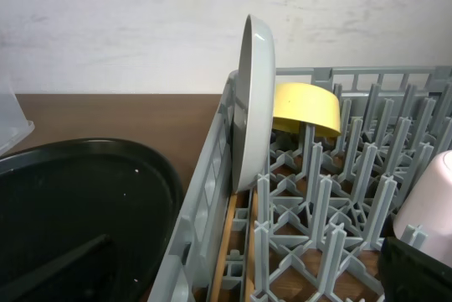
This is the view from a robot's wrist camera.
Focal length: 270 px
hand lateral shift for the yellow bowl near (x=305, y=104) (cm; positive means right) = 6.4
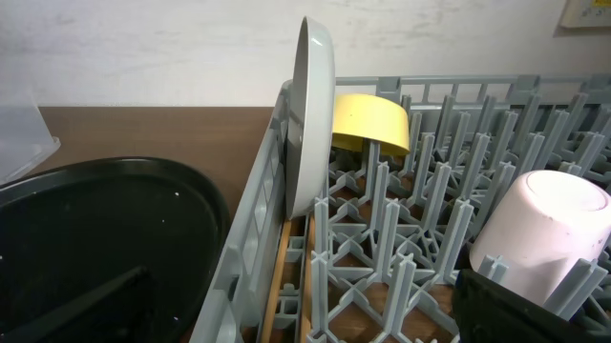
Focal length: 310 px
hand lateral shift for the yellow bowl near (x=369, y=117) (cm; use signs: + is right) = 6.4
